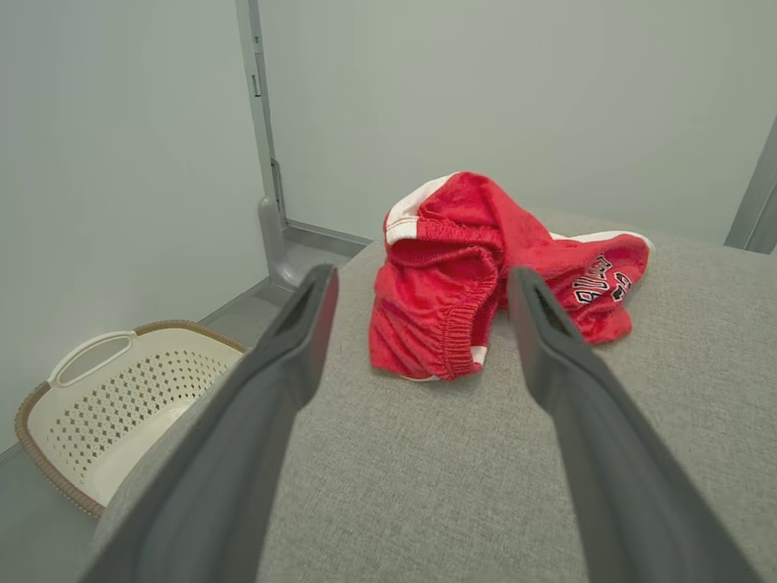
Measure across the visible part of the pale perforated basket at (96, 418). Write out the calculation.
True span ~ 25.6 cm
Edge pixels: (46, 475), (183, 321)
Apparent span = sqrt((183 - 46)**2 + (475 - 321)**2) = 206 px
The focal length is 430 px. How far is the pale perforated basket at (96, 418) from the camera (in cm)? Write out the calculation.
Distance from the camera = focal length * true span / apparent span = 430 * 25.6 / 206 = 53.4 cm
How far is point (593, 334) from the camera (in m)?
0.295
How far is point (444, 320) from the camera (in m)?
0.265
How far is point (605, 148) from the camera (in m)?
0.742
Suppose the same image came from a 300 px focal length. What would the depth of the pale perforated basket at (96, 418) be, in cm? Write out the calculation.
Distance from the camera = focal length * true span / apparent span = 300 * 25.6 / 206 = 37.3 cm
